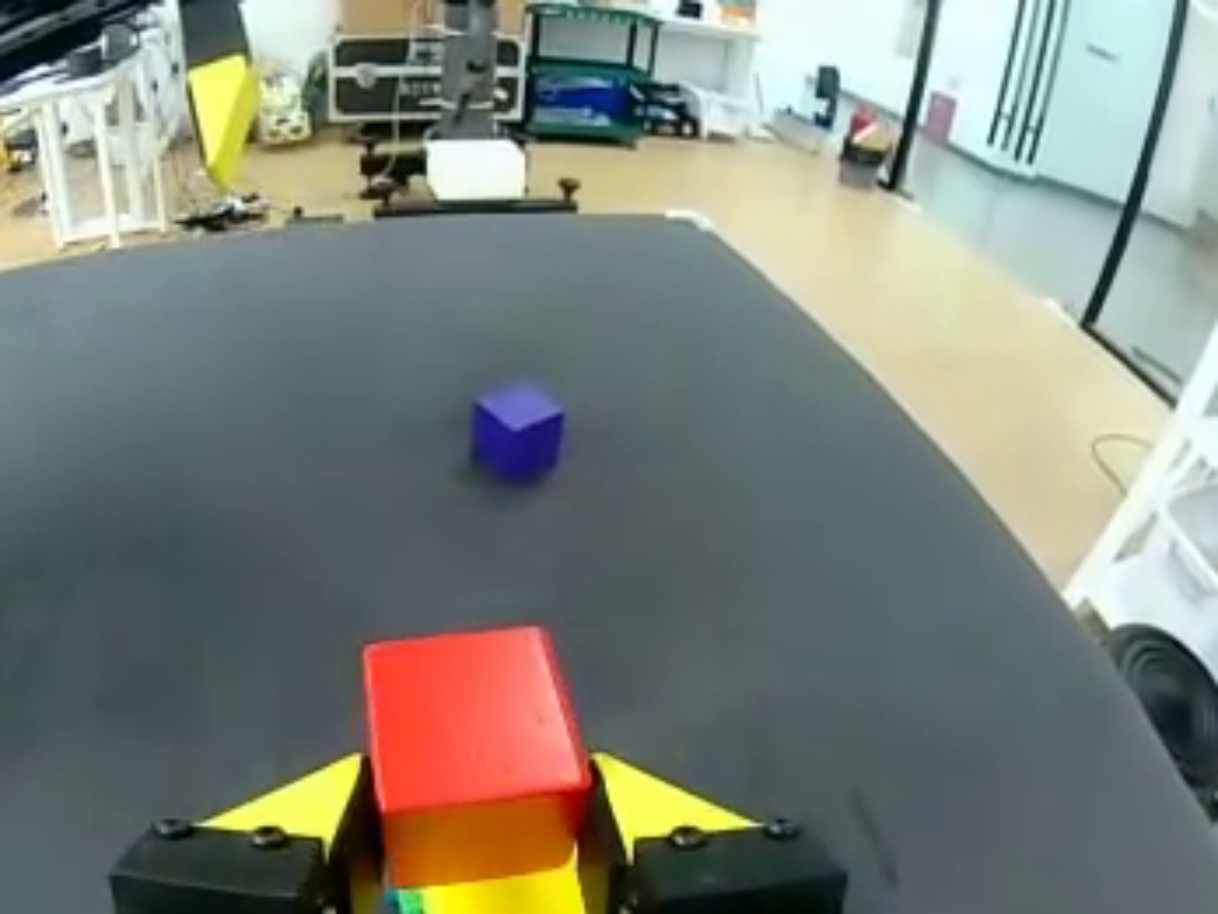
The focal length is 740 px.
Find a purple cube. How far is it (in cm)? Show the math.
Pixel: (519, 418)
Edge pixels: (518, 383), (518, 481)
Span in pixels = 481 - 383 = 98 px
Real span: about 4.5 cm
Distance = focal length * real span / span in pixels = 740 * 4.5 / 98 = 34.0 cm
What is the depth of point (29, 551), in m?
0.281
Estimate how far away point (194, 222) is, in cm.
248.3
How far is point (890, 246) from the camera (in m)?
2.911
